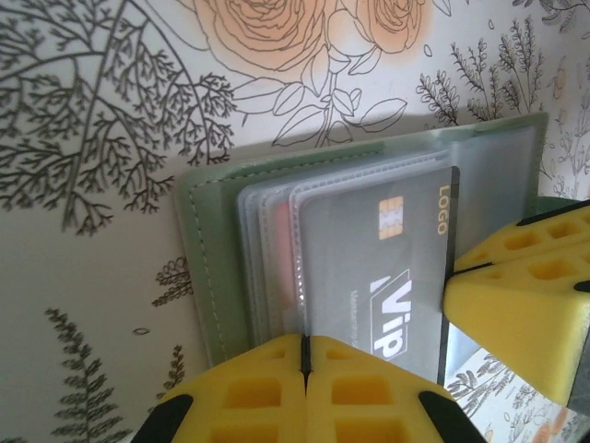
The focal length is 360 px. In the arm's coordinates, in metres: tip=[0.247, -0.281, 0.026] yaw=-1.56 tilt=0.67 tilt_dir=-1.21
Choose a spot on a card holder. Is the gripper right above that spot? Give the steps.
Card holder: pixel (206, 193)
Where the gripper would land: (280, 334)
Offset right in the image ≈ -0.020 m
Offset up in the image ≈ 0.043 m
Image right, in the arm's axes = (cos(yaw), sin(yaw)) = (cos(-1.56), sin(-1.56)) = (0.011, -1.000)
Image up, in the arm's axes = (-sin(yaw), cos(yaw)) = (1.000, 0.011)
Move = offset right * image right + offset up * image up = -0.020 * (0.011, -1.000) + 0.043 * (1.000, 0.011) = (0.043, 0.020) m
Goal = tip + move = (0.247, -0.281) + (0.043, 0.020) = (0.290, -0.261) m
Length of the move = sqrt(0.043^2 + 0.020^2) = 0.047 m
Lined up (within 0.02 m)? 0.047 >= 0.02, so no
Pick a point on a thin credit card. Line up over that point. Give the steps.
Thin credit card: pixel (378, 242)
Where the gripper would land: (280, 334)
Offset right in the image ≈ 0.027 m
Offset up in the image ≈ 0.026 m
Image right, in the arm's axes = (cos(yaw), sin(yaw)) = (cos(-1.56), sin(-1.56)) = (0.011, -1.000)
Image up, in the arm's axes = (-sin(yaw), cos(yaw)) = (1.000, 0.011)
Move = offset right * image right + offset up * image up = 0.027 * (0.011, -1.000) + 0.026 * (1.000, 0.011) = (0.026, -0.027) m
Goal = tip + move = (0.247, -0.281) + (0.026, -0.027) = (0.273, -0.308) m
Length of the move = sqrt(0.026^2 + (-0.027)^2) = 0.037 m
Lined up before the move (within 0.02 m)? 0.037 >= 0.02, so no
